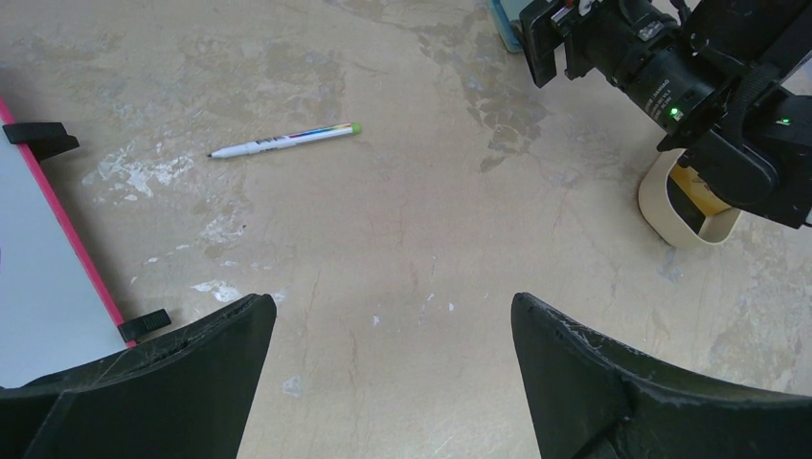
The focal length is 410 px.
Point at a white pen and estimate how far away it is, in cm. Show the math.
Position in the image: (260, 145)
Edges: (209, 156), (359, 126)
Apparent size = √((359 − 209)² + (156 − 126)²) = 153 px
Real size ≈ 13.2 cm
Distance from the camera = focal length × real size / apparent size = 410 × 13.2 / 153 = 35.4 cm
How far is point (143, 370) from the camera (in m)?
0.077
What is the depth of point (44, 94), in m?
0.317
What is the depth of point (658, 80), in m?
0.288
